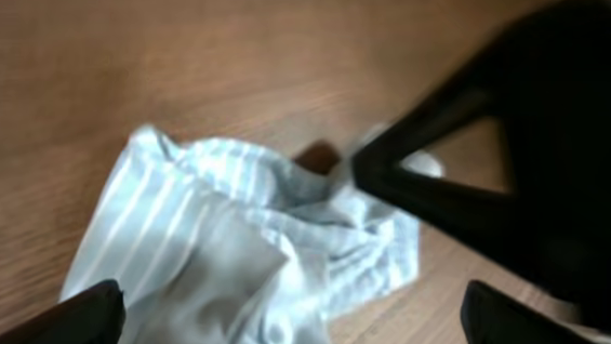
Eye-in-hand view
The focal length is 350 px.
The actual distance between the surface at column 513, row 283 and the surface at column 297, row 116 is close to 303 millimeters.
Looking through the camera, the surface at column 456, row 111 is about 109 millimeters away.
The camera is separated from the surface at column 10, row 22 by 137 millimeters.
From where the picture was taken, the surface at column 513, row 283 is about 366 millimeters away.
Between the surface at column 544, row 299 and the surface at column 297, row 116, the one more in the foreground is the surface at column 297, row 116.
